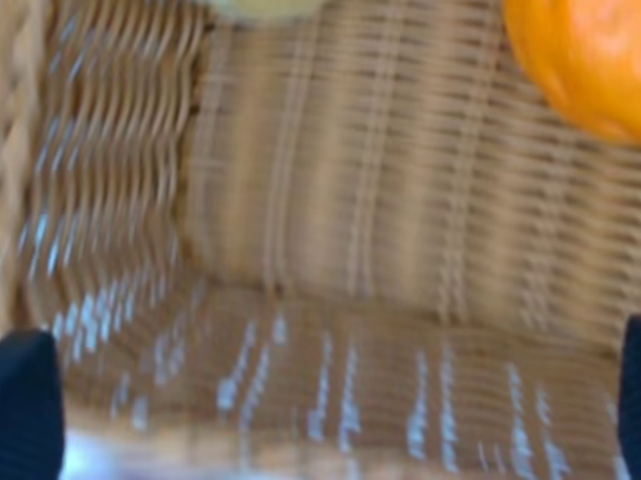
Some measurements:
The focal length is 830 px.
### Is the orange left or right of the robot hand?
Confirmed: right.

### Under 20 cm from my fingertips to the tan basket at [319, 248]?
yes

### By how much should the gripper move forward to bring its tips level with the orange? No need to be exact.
I'd say 10 cm.

